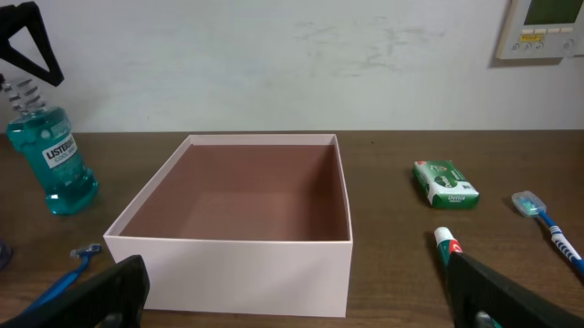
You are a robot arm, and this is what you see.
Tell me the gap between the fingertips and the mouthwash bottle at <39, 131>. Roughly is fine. Around 406 millimetres
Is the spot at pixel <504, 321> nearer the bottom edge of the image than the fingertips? Yes
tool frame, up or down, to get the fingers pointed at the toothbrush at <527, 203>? Down
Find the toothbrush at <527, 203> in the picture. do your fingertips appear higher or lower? Lower
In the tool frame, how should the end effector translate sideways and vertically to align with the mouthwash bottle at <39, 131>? Left: 305 millimetres / down: 42 millimetres
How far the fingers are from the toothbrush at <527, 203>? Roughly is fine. Around 409 millimetres
